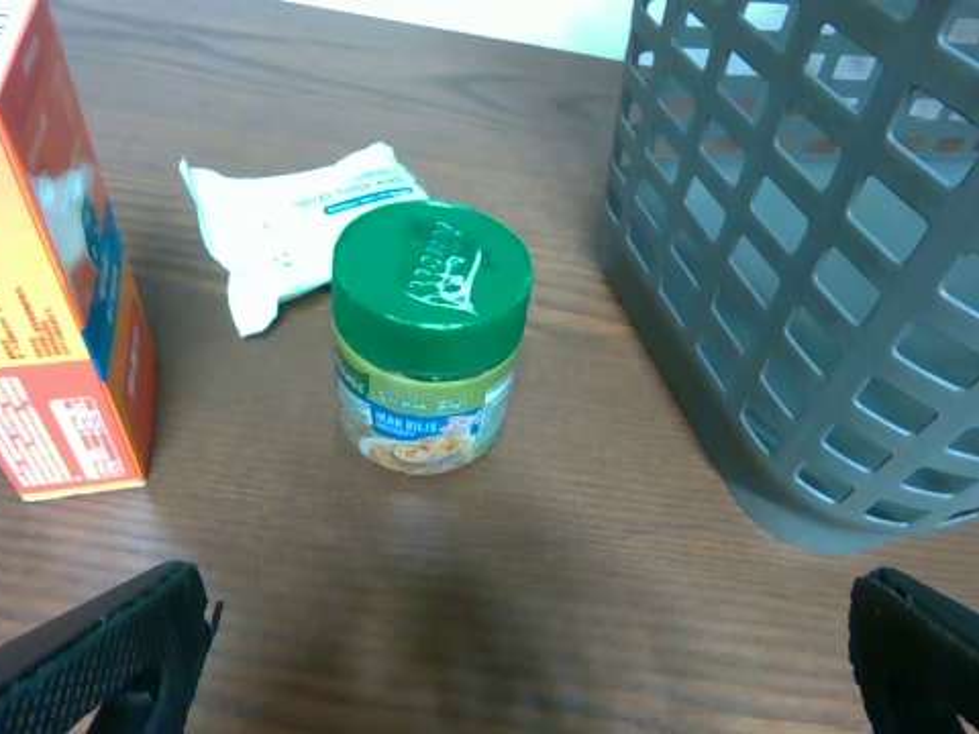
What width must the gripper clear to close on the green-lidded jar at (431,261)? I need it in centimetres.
6 cm wide.
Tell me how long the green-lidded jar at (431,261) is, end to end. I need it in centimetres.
Maybe 10 cm.
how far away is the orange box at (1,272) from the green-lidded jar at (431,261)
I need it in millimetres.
About 113 mm.
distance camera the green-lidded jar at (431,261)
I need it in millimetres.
Close to 215 mm.
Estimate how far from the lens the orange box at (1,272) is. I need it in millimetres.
About 161 mm from the camera.
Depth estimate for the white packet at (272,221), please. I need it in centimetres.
The white packet at (272,221) sits about 29 cm away.
